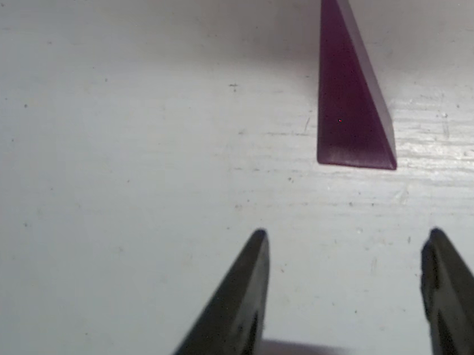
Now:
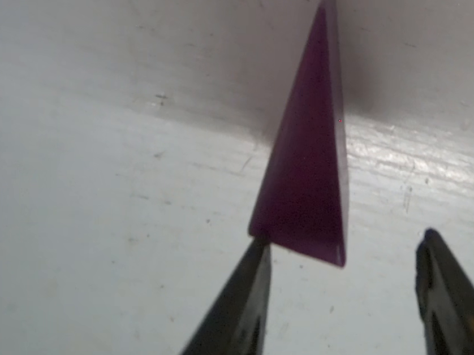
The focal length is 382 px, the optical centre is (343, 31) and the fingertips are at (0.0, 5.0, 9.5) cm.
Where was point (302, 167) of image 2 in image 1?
[341, 95]
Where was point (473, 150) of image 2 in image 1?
out of view
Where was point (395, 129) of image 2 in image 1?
[417, 67]
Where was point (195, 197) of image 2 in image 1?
[275, 160]
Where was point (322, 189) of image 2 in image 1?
[362, 110]
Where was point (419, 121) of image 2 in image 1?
[436, 55]
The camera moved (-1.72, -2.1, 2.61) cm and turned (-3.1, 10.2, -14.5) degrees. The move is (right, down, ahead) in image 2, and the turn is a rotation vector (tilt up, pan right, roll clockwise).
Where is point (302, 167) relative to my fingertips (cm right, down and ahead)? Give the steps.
Same point in image 1: (341, 95)
Lens distortion: small
With the camera's turn undone = (341, 95) rotated by (3.1, -10.2, 14.5) degrees = (259, 64)
Parallax in y = 64 − 167 = -103 px
Pixels from centre = 64 − 31 = 33 px
Depth = (focal length × move down − pixels from centre × move ahead) / parallax = (382 × (-2.1) − 33 × 2.61) / (-103) = (-802.2 − 86.13) / (-103) = -888.33 / (-103) = 8.6 cm
Right of the camera ≈ -0.9 cm
Down from the camera ≈ 2.9 cm
Offset = (right, down, depth) − fingertips = (-0.9, 2.9, 8.6) − (0.0, 5.0, 9.5) = (-0.9, -2.1, -0.9) cm
Between the fingers? no
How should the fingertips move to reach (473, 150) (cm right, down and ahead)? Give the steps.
Same point in image 1: out of view, so can't triangulate
Depth ≈ 12.4 cm
Right of the camera ≈ 4.2 cm
Down from the camera ≈ 3.6 cm
Offset = (right, down, depth) − fingertips = (4.2, 3.6, 12.4) − (0.0, 5.0, 9.5) = (4.2, -1.4, 2.9) cm
Between the fingers? no
